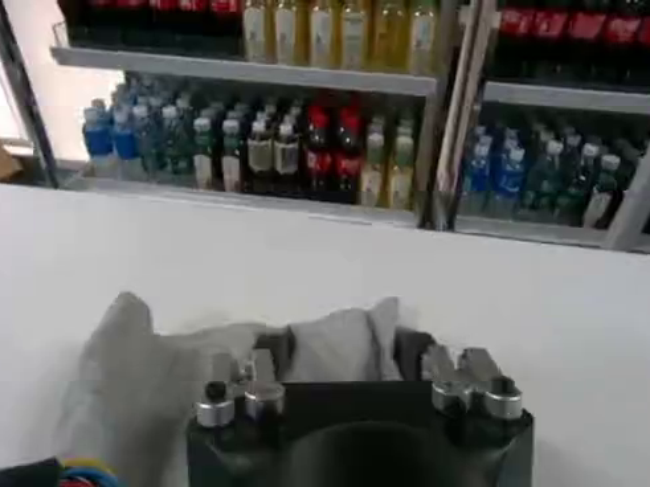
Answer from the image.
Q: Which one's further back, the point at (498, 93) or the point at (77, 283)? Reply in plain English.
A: I'd go with the point at (498, 93).
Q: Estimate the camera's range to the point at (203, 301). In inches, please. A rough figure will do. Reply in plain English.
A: It's about 9 inches away.
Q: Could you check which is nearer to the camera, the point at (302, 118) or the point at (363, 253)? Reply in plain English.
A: the point at (363, 253)
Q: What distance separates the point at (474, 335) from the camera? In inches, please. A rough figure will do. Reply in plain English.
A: About 9 inches.
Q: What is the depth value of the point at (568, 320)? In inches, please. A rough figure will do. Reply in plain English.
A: The depth is 9 inches.
